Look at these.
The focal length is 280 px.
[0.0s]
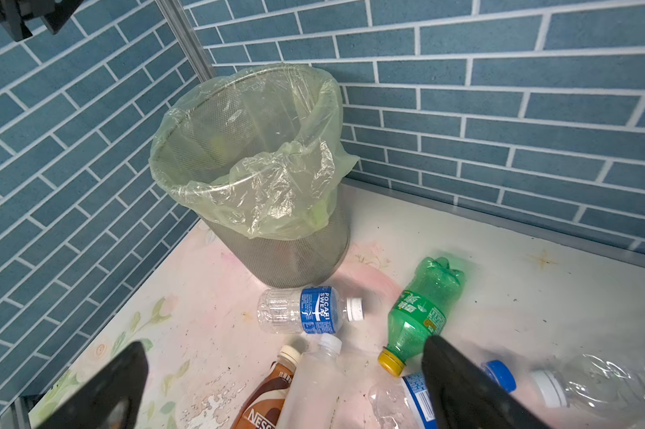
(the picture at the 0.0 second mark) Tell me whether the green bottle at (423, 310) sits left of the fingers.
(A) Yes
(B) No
B
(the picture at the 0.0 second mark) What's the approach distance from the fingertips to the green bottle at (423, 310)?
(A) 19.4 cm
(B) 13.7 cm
A
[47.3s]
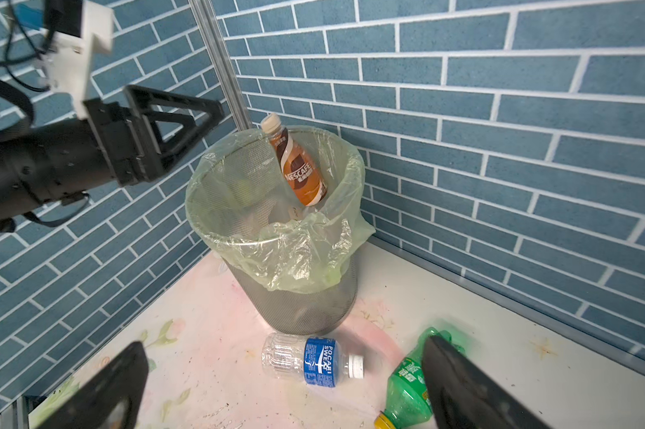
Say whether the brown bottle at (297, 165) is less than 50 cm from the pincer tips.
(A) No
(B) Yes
B
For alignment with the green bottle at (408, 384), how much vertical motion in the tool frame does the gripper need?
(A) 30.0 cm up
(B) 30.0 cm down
B
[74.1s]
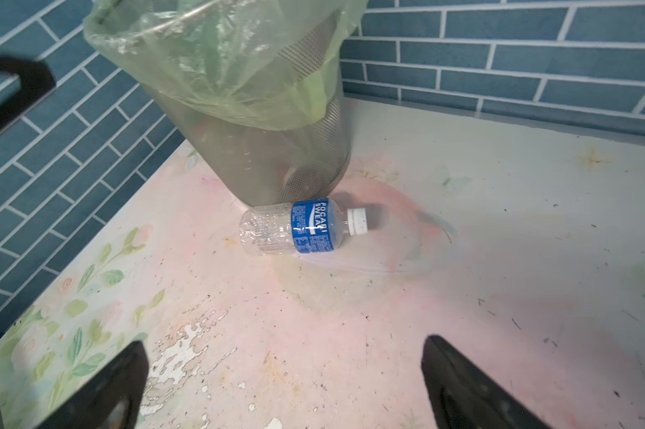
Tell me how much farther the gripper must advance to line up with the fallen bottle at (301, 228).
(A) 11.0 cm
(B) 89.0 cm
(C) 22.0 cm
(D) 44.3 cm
C
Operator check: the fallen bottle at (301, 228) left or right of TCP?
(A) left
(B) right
B
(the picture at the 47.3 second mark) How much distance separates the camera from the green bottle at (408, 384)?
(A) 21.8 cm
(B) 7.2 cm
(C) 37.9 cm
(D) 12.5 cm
C
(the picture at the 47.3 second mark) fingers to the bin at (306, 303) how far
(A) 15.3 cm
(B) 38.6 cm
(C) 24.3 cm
B
